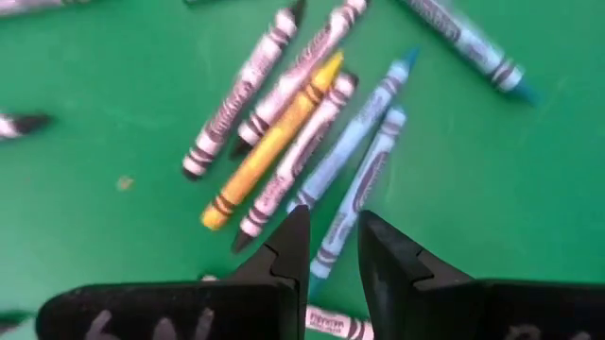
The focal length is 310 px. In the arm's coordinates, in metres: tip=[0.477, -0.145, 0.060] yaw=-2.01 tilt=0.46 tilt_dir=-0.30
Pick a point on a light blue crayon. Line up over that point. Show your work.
Light blue crayon: pixel (364, 179)
Where the gripper would land: (332, 219)
Offset right in the picture ≈ 0.013 m
Offset up in the picture ≈ 0.016 m
Picture right, in the arm's axes = (cos(yaw), sin(yaw)) = (cos(-2.01), sin(-2.01)) = (-0.425, -0.905)
Picture up, in the arm's axes = (-sin(yaw), cos(yaw)) = (0.905, -0.425)
Move = offset right × picture right + offset up × picture up = 0.013 × (-0.425, -0.905) + 0.016 × (0.905, -0.425) = (0.009, -0.019) m
Goal = tip + move = (0.477, -0.145) + (0.009, -0.019) = (0.486, -0.164) m
Distance to move = √(0.009² + (-0.019)²) = 0.021 m
Lined up to begin with (within 0.02 m)? 0.021 ≥ 0.02, so no
